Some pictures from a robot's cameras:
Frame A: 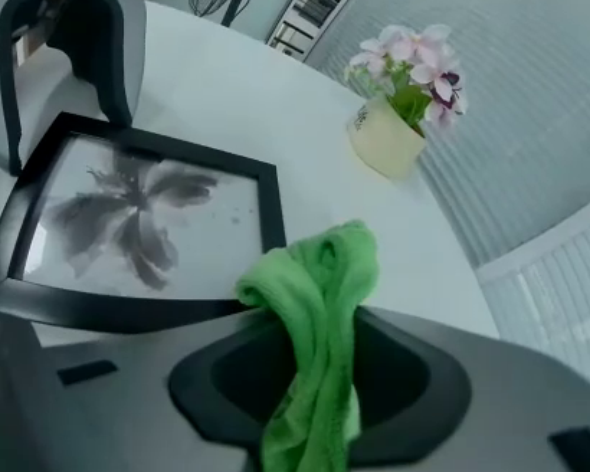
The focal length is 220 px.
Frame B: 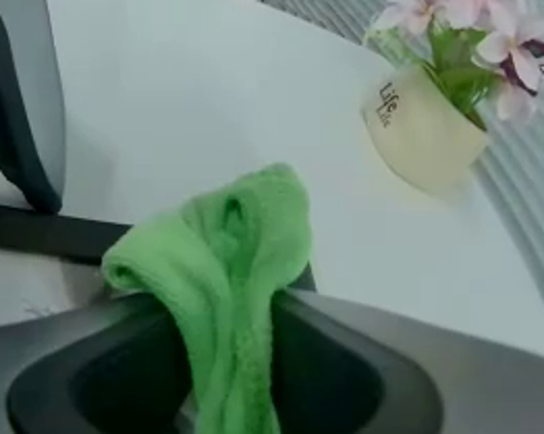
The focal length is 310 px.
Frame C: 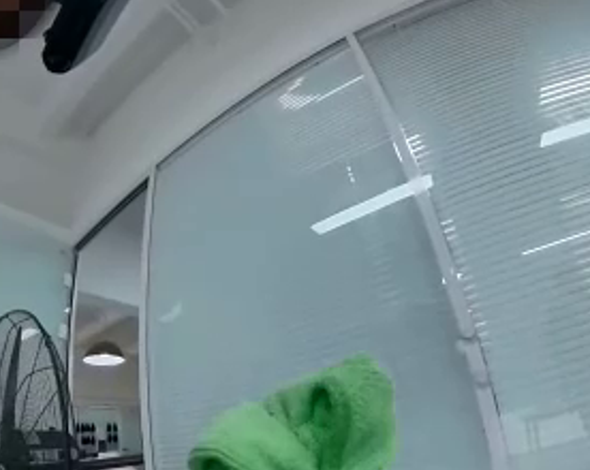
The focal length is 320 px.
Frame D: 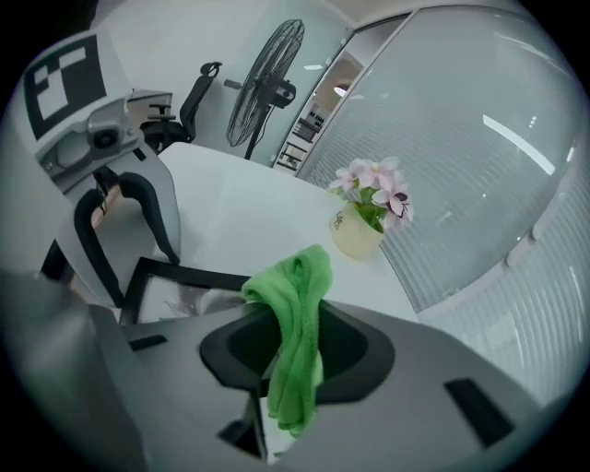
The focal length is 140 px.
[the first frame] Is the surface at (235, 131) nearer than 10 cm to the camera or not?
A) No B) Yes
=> A
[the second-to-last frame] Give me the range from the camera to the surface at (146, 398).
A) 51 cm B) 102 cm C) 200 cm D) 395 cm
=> B
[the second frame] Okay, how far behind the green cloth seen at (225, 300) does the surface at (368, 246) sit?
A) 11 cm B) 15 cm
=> A
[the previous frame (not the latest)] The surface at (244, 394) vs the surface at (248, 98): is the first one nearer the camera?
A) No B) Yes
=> B
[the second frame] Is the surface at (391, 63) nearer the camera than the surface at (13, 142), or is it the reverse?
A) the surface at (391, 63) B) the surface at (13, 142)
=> B
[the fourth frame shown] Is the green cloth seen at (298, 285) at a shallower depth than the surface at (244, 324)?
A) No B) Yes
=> A
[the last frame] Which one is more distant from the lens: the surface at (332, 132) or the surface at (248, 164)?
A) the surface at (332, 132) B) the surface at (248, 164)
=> A
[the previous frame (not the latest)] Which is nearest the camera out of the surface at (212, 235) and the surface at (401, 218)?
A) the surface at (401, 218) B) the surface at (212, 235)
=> A
